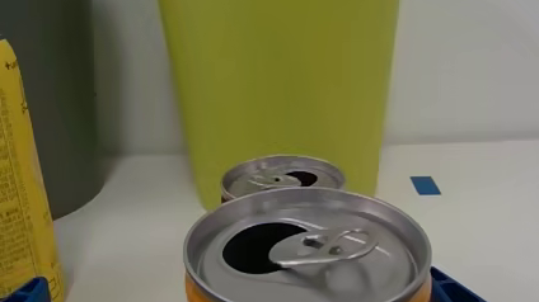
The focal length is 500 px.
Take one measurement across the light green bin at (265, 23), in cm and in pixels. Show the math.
Real size ≈ 16.3 cm
Edge pixels: (171, 55), (393, 36)
Apparent size = √((393 - 171)² + (55 - 36)²) = 223 px
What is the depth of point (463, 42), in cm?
48.5
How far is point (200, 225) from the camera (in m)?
0.117
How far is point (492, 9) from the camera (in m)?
0.472
